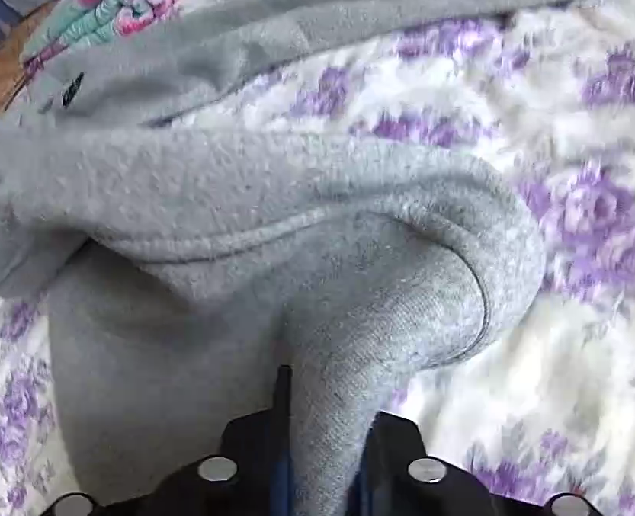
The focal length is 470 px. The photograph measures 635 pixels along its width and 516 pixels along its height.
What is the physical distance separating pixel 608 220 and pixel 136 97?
0.35 meters

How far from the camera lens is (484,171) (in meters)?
0.13

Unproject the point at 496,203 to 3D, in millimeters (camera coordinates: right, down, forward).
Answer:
(52, -16, 130)

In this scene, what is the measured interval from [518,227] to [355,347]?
6.2 cm

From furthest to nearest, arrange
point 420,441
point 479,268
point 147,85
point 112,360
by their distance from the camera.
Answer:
1. point 147,85
2. point 112,360
3. point 479,268
4. point 420,441

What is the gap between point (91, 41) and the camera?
0.61 m

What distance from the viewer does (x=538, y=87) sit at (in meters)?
0.19

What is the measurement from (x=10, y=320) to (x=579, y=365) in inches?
13.28

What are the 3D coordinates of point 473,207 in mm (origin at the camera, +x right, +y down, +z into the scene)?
(45, -14, 129)

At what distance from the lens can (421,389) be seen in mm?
133

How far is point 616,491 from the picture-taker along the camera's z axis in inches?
3.59

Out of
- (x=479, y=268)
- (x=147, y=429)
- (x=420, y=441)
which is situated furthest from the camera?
(x=147, y=429)

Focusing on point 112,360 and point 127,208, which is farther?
point 112,360

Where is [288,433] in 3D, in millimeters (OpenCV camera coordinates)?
(-6, 36, 92)

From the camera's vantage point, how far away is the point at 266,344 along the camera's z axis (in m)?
0.15

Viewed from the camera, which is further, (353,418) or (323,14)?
(323,14)

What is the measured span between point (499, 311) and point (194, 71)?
0.29 metres

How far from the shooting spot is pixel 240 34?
0.994 ft

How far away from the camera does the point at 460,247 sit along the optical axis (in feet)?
0.40

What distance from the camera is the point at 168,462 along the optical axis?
0.493 feet

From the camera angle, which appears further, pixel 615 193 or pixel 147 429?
pixel 147 429

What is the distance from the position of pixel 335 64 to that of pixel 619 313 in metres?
0.21

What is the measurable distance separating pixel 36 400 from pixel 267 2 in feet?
0.99
